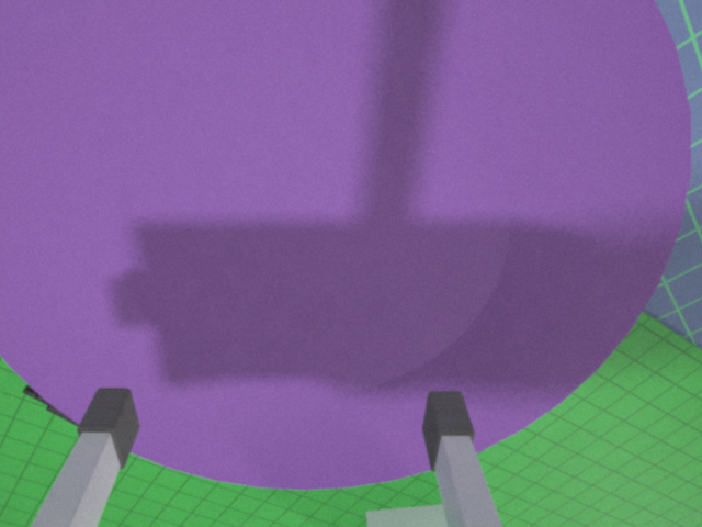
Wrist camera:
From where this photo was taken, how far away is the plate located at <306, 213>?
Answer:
~18.8 cm
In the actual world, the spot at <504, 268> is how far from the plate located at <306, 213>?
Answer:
~8.5 cm
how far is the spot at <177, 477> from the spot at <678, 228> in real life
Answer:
~26.8 cm
